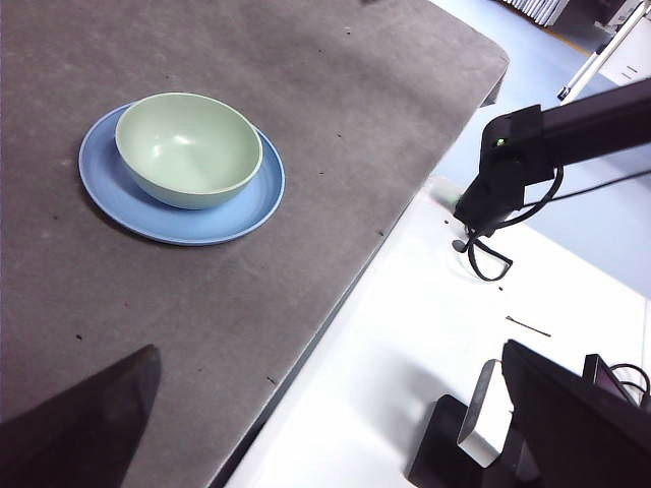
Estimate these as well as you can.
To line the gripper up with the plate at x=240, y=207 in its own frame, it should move 99 mm left and 64 mm down.
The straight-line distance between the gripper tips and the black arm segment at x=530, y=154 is 419 mm.
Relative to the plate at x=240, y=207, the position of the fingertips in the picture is lower.
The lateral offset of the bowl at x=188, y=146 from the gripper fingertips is 160 mm left.
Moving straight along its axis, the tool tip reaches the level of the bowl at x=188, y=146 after 409 mm.
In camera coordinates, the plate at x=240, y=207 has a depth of 490 mm.
